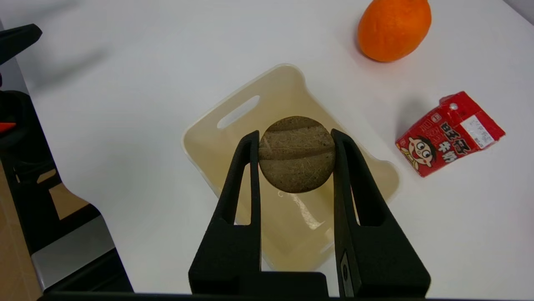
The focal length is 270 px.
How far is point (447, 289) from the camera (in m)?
0.257
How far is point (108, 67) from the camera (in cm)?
33.9
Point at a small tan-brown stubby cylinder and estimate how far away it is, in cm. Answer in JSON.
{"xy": [297, 155], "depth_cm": 10.8}
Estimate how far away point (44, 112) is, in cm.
32.0
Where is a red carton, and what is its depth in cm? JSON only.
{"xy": [450, 133], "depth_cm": 22.7}
